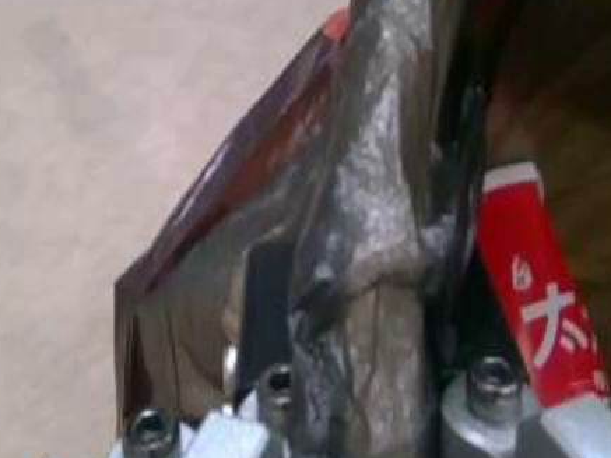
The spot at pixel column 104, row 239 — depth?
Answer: around 62.9 cm
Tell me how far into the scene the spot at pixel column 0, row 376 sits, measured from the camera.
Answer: around 54.0 cm
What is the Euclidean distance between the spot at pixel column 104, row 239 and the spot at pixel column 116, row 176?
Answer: around 7.4 cm
